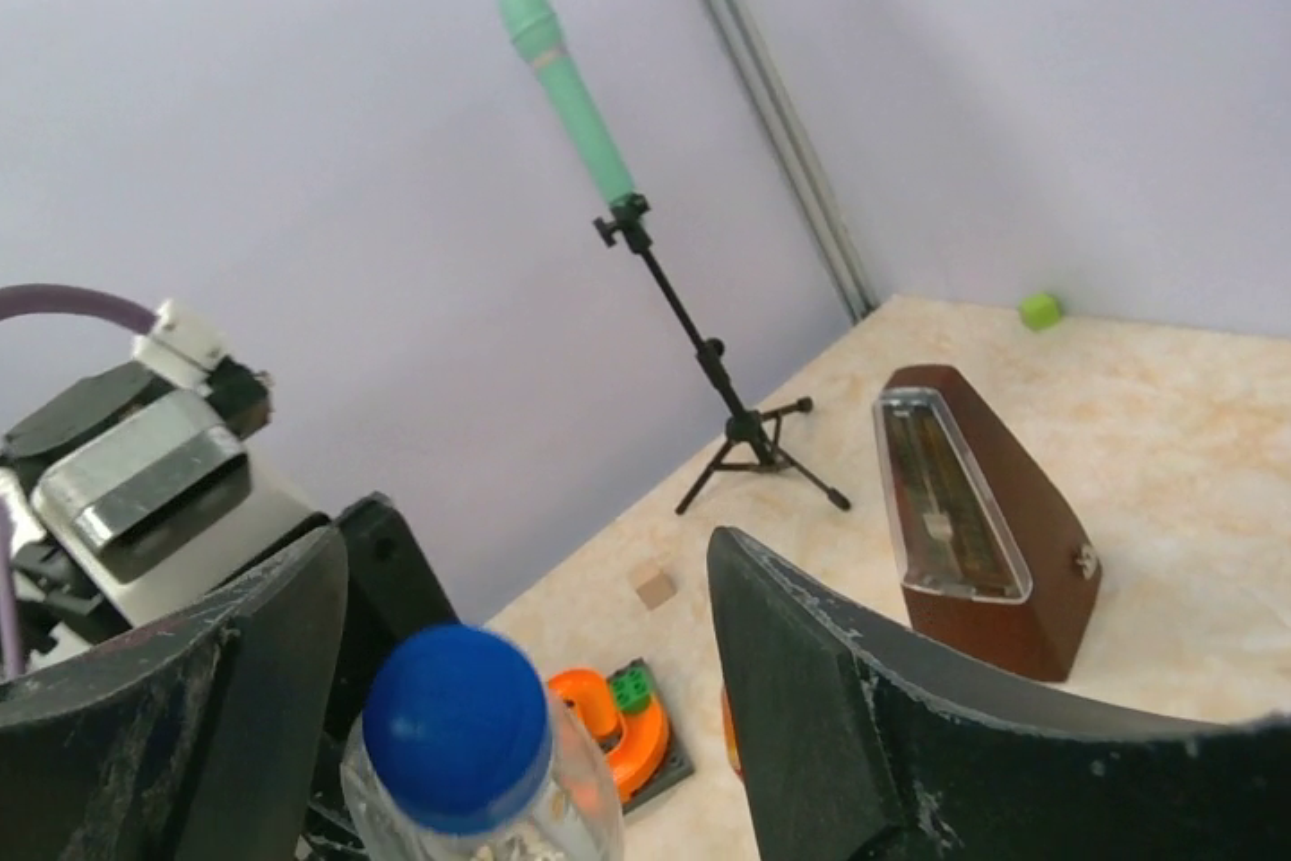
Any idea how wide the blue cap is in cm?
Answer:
roughly 2.8 cm
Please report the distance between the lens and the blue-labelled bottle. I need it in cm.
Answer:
roughly 11.6 cm
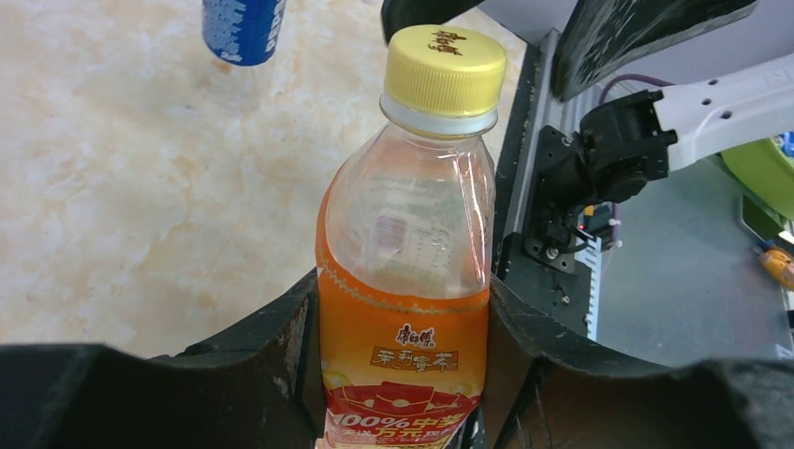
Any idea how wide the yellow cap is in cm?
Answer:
roughly 2.8 cm
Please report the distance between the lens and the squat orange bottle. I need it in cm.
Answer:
roughly 10.4 cm
